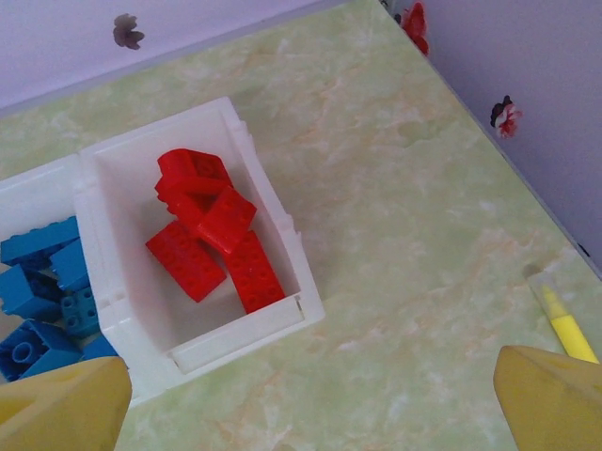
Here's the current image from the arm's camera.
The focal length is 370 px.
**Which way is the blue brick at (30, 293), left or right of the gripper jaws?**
left

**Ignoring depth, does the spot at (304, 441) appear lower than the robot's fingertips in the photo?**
yes

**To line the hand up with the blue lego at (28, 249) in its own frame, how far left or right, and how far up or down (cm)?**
left: 22.3 cm / down: 6.7 cm

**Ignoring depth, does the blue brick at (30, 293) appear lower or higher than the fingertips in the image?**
higher

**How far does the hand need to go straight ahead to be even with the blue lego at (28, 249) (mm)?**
187 mm

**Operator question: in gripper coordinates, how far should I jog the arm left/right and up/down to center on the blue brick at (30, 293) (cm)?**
left: 19.7 cm / down: 8.0 cm

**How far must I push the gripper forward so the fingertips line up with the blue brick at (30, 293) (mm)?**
145 mm

